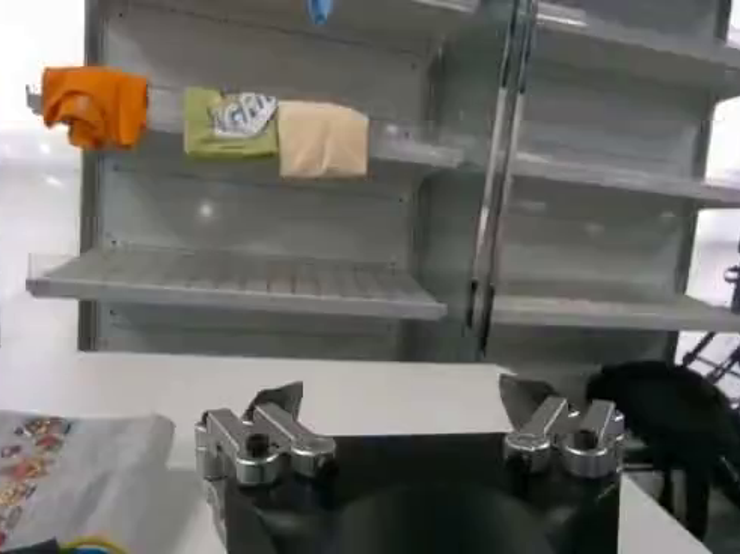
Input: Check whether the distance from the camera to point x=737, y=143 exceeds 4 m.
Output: no
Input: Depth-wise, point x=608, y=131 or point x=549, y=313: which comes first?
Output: point x=549, y=313
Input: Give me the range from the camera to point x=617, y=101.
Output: 1.56 m
